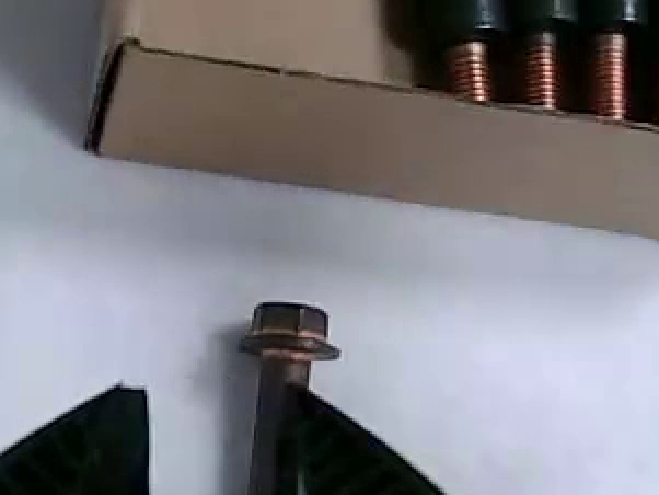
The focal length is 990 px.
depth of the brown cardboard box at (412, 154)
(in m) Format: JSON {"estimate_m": 0.20}
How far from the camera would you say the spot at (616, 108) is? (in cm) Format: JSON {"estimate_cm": 24}
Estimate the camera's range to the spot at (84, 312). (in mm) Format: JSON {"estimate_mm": 202}
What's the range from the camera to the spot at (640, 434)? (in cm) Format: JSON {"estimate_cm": 23}
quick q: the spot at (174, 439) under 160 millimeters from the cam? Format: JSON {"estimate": false}
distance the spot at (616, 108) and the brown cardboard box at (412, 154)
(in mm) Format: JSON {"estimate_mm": 61}
